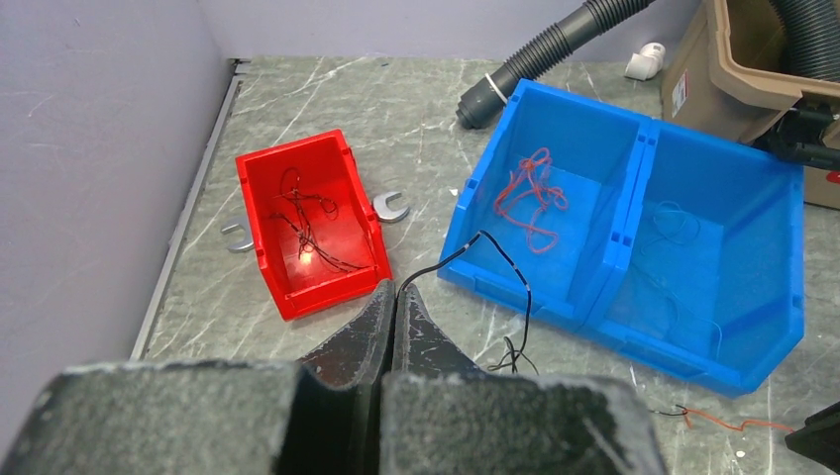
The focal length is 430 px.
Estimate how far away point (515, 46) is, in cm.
67.3
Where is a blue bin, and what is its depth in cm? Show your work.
Location: (641, 148)
Endpoints: (521, 269), (605, 104)
Size in pixels = sqrt((605 - 521)^2 + (269 - 104)^2) = 185 px
Actual size ≈ 20.7 cm
Depth = focal length * actual size / size in pixels = 430 * 20.7 / 185 = 48.1 cm
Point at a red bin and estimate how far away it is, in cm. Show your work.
Location: (260, 204)
Endpoints: (291, 142), (336, 304)
Size in pixels = sqrt((336 - 291)^2 + (304 - 142)^2) = 168 px
Actual size ≈ 18.5 cm
Depth = focal length * actual size / size in pixels = 430 * 18.5 / 168 = 47.4 cm
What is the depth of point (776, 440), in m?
0.403
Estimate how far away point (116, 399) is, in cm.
3.2
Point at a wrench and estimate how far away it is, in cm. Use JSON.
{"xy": [391, 206], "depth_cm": 54.0}
